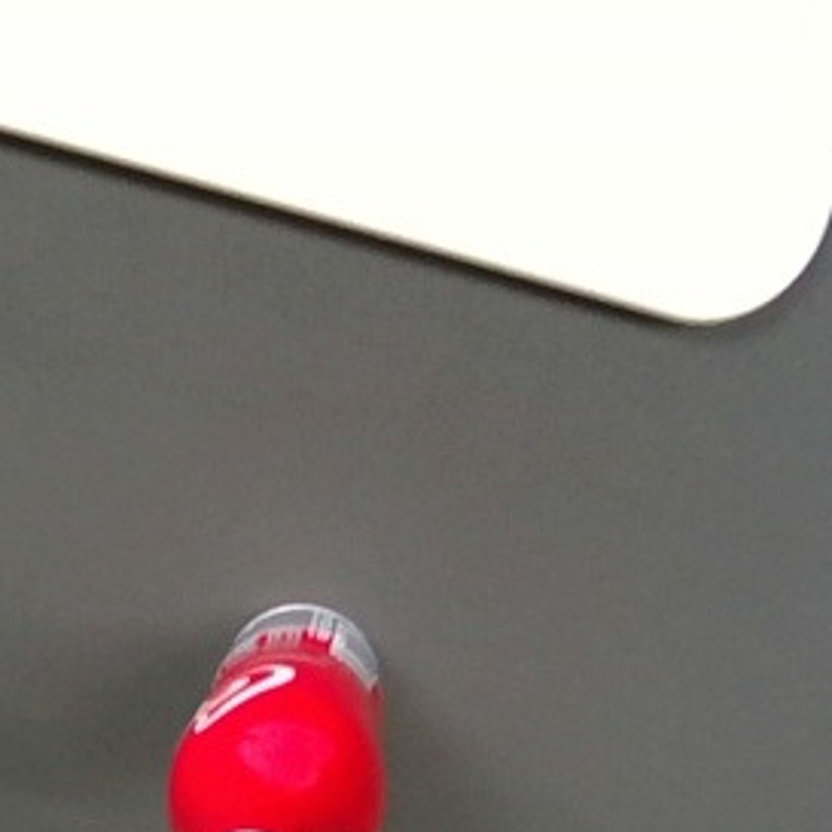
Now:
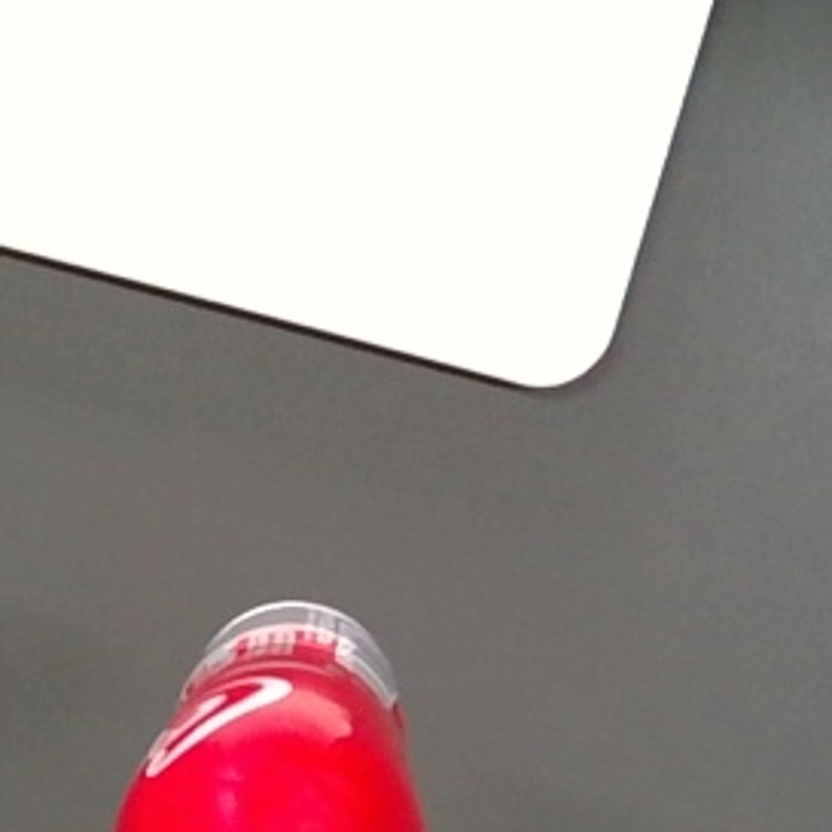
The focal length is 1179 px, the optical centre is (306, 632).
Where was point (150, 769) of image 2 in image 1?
moved
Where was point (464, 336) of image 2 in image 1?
[578, 239]
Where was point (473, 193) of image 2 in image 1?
[599, 4]
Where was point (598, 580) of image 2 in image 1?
[774, 627]
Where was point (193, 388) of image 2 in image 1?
[144, 318]
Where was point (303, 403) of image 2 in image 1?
[319, 344]
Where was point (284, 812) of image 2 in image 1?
moved
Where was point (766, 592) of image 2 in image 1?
out of view
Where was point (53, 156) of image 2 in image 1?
out of view
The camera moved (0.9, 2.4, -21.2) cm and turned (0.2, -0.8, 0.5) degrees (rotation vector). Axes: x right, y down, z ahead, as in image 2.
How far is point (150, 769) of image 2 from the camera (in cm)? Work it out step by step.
In image 1: it moved, so can't triangulate
Depth ≈ 18.4 cm
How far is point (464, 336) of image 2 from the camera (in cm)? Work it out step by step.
In image 1: (578, 239)
Lens distortion: small
Corrected for the turn = (578, 239) rotated by (-0.2, 0.8, -0.5) degrees = (592, 240)
Parallax in x = 592 − 464 = 128 px
Pixels from centre = 592 − 306 = 286 px
Depth = (focal length × move right − pixels from centre × move ahead) / parallax = (1179 × 0.9 − 286 × (-21.2)) / 128 = (1061.1 − (-6063.2)) / 128 = 7124.3 / 128 = 55.7 cm
